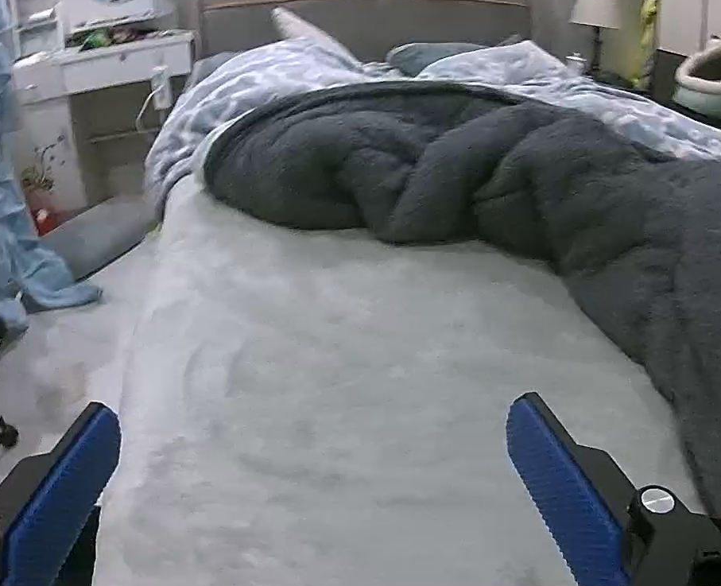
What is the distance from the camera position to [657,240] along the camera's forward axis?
38.8 cm

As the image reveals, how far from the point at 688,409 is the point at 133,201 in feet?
5.79

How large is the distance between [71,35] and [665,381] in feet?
6.87

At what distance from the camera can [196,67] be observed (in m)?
1.47

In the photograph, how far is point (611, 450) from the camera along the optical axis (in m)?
0.30

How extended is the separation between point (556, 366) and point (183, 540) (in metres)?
0.31

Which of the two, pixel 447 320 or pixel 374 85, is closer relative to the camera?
pixel 447 320

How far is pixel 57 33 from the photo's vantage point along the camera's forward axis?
56.90 inches

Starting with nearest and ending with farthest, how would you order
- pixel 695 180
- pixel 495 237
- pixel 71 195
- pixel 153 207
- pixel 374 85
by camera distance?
1. pixel 695 180
2. pixel 495 237
3. pixel 374 85
4. pixel 153 207
5. pixel 71 195

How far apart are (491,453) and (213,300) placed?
306mm

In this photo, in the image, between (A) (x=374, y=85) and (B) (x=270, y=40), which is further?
(B) (x=270, y=40)

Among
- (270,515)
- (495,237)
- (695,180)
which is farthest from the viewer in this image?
(495,237)

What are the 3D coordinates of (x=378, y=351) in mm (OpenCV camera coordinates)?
(15, 48, 405)

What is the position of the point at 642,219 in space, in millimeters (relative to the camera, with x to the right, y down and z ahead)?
(267, -64, 401)

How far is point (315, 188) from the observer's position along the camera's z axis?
0.58 metres

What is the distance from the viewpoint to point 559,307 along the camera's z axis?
462 mm

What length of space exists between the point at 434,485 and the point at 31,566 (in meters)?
0.26

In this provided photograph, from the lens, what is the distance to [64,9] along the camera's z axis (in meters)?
1.44

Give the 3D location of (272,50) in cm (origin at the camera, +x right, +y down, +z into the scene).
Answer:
(-23.9, -68.3, 124.2)

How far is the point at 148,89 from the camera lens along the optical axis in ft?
5.42

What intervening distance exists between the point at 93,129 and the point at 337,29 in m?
1.05

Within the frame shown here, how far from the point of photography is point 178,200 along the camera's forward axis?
75.6 centimetres

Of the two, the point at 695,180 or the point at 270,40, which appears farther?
the point at 270,40
